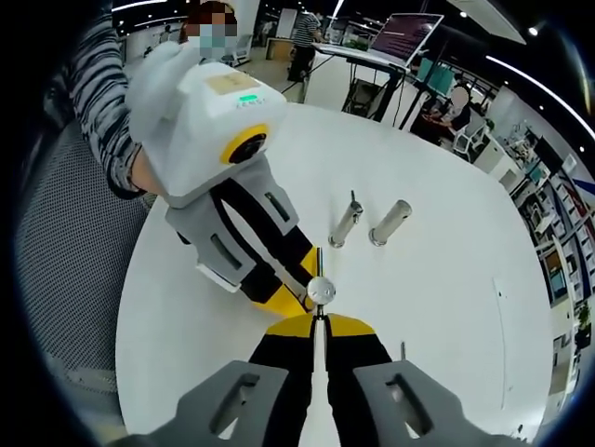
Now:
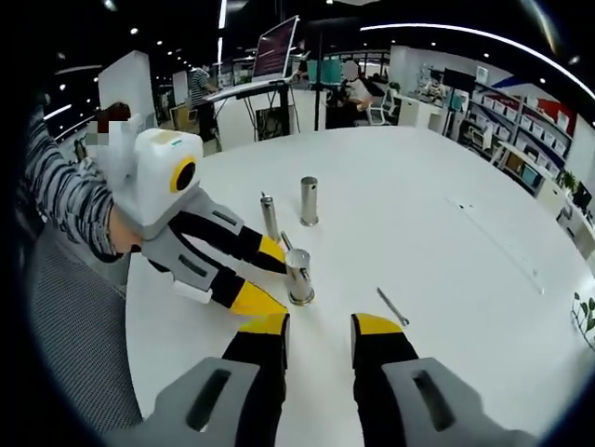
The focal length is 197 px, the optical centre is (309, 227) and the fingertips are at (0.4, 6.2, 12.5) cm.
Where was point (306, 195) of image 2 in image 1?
[391, 218]
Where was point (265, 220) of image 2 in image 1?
[342, 220]
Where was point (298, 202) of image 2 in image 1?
[379, 217]
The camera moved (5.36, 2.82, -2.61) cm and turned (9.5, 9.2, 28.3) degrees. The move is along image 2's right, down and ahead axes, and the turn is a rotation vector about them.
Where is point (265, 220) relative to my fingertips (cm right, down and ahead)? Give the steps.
Same point in image 1: (342, 220)
Lens distortion: small
Without the rotation = (342, 220) rotated by (-9.5, -9.2, -28.3) degrees = (312, 244)
Disparity in x = 312 - 265 = 47 px
Pixels from centre = 312 - 309 = 3 px
Depth = (focal length * move right - pixels from centre * move ahead) / disparity = (197 * 5.36 - 3 * (-2.61)) / 47 = (1055.92 - (-7.83)) / 47 = 1063.75 / 47 = 22.6 cm
Right of the camera = (x - centre x) * depth / focal length = (265 - 309) * 22.6 / 197 = -5.0 cm
Down from the camera = (y - centre y) * depth / focal length = (220 - 227) * 22.6 / 197 = -0.8 cm
Offset = (right, down, depth) - fingertips = (-5.0, -0.8, 22.6) - (0.4, 6.2, 12.5) = (-5.4, -7.0, 10.1) cm
If I closed now, would that point be between the fingertips? no
